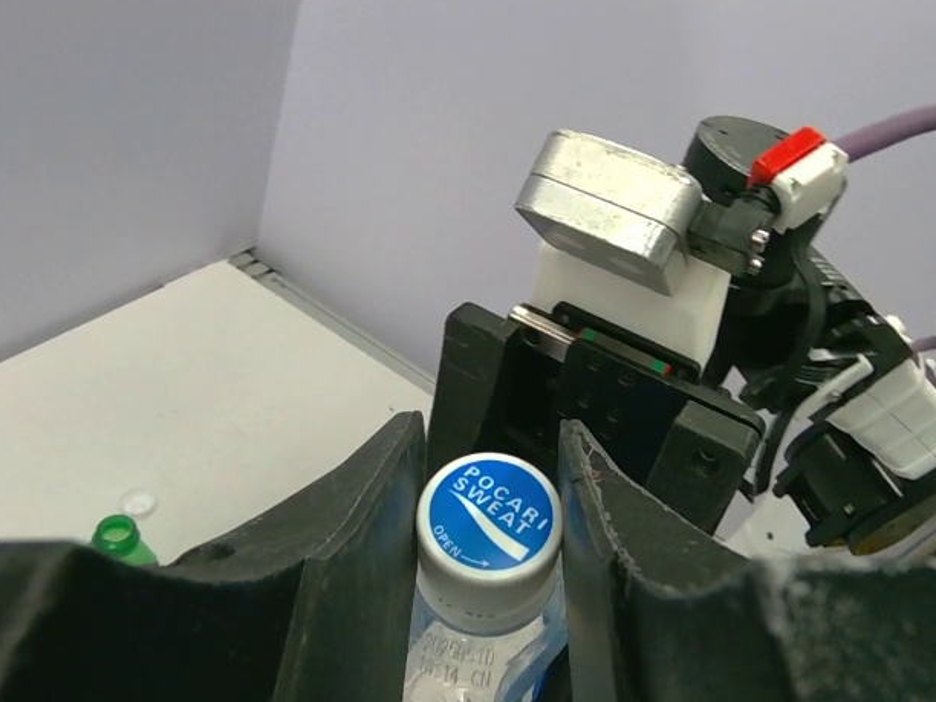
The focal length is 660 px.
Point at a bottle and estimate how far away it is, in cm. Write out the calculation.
Location: (117, 531)
Opposite edges: (99, 526), (152, 552)
Size in pixels = √((152 − 99)² + (552 − 526)²) = 59 px
Real size ≈ 4.6 cm
Distance = focal length × real size ÷ size in pixels = 660 × 4.6 ÷ 59 = 51.5 cm
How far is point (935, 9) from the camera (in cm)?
61.8
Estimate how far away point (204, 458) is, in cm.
74.2
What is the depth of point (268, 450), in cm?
78.2
